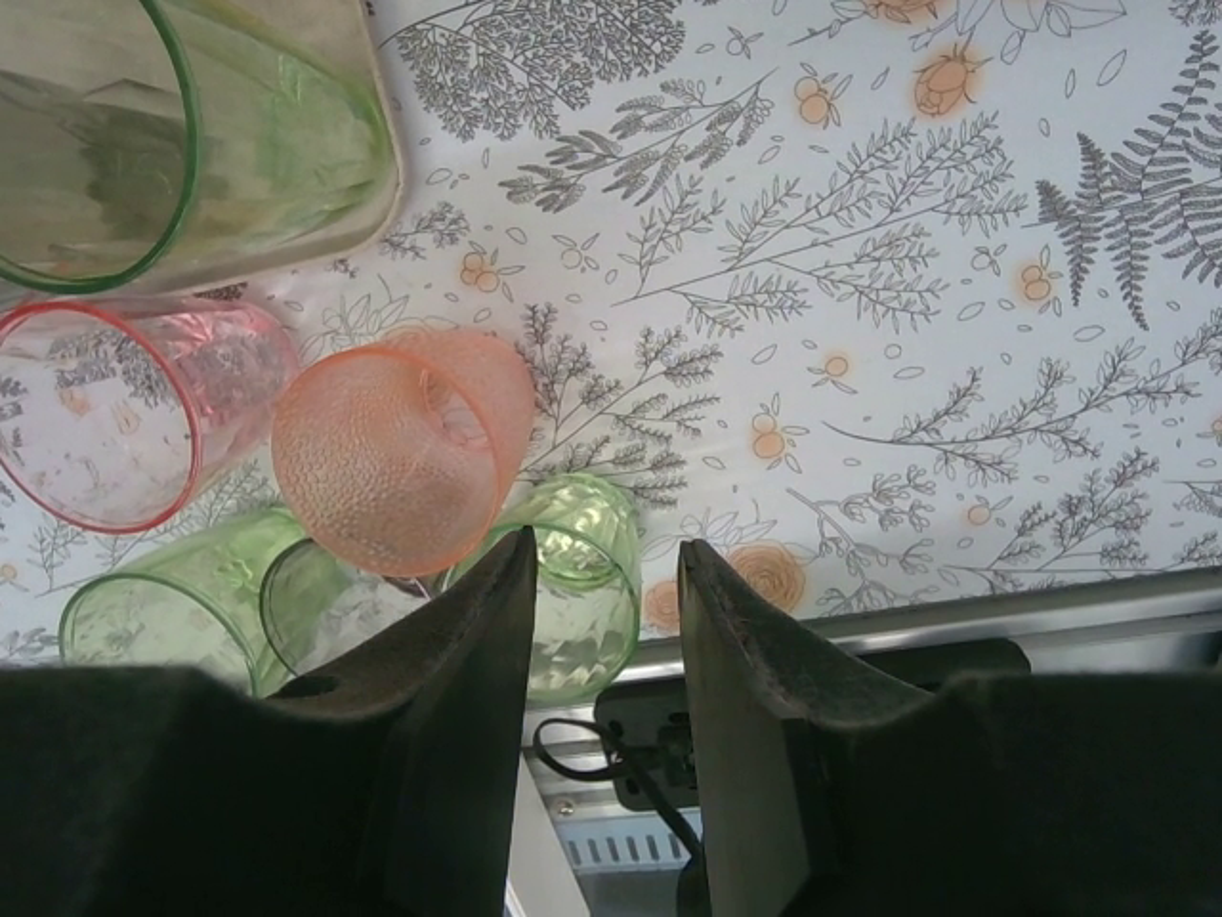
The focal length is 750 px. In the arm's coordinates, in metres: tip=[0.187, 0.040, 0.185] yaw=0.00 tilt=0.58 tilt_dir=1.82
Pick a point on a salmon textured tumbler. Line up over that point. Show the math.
Salmon textured tumbler: pixel (401, 434)
Where the gripper would land: (679, 374)
Offset right in the picture ≈ -0.112 m
Offset up in the picture ≈ -0.024 m
Picture right, in the arm's axes = (cos(yaw), sin(yaw)) = (cos(0.00), sin(0.00)) = (1.000, 0.000)
Picture up, in the arm's axes = (-sin(yaw), cos(yaw)) = (0.000, 1.000)
Move = offset right × picture right + offset up × picture up = -0.112 × (1.000, 0.000) + (-0.024) × (0.000, 1.000) = (-0.112, -0.024) m
Goal = tip + move = (0.187, 0.040) + (-0.112, -0.024) = (0.075, 0.016) m
Length of the move = √((-0.112)² + (-0.024)²) = 0.115 m
Lined up before the move (within 0.02 m)? 0.115 ≥ 0.02, so no
